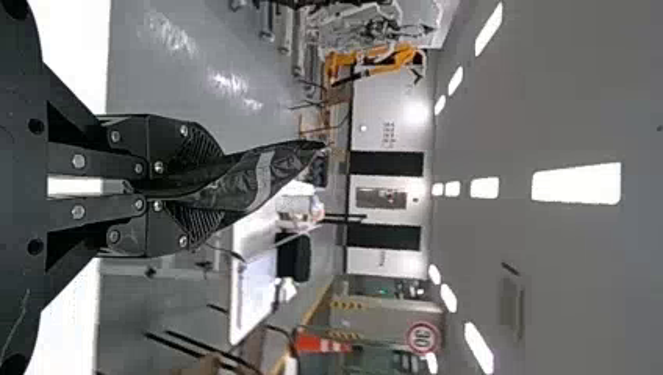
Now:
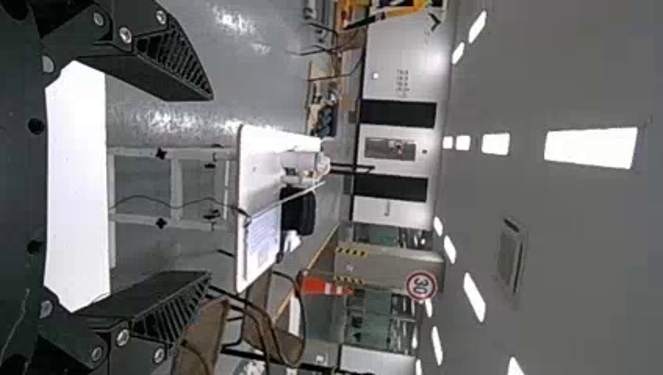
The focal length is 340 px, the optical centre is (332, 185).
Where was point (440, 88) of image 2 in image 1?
[425, 138]
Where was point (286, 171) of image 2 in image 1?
[281, 216]
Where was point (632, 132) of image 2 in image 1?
[616, 167]
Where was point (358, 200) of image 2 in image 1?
[352, 251]
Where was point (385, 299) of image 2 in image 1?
[385, 356]
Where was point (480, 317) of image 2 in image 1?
[488, 371]
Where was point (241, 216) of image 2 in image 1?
[236, 260]
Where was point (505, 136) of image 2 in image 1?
[494, 180]
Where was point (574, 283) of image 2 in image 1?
[581, 325]
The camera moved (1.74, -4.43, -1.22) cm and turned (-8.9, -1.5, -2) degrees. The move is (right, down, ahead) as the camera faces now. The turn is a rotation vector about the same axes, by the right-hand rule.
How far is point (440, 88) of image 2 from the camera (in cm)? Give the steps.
Match in image 1: (425, 138)
Lens distortion: small
With the camera's turn undone = (425, 138) rotated by (8.9, 1.5, 2) degrees = (441, 86)
Parallax in y = 86 - 88 = -2 px, too small to triangulate
Estimated depth ≈ 909.6 cm
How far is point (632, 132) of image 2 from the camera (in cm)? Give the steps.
Match in image 1: (616, 167)
Lens distortion: small
With the camera's turn undone = (616, 167) rotated by (8.9, 1.5, 2) degrees = (638, 123)
Parallax in y = 123 - 132 = -9 px, too small to triangulate
Estimated depth ≈ 214.9 cm
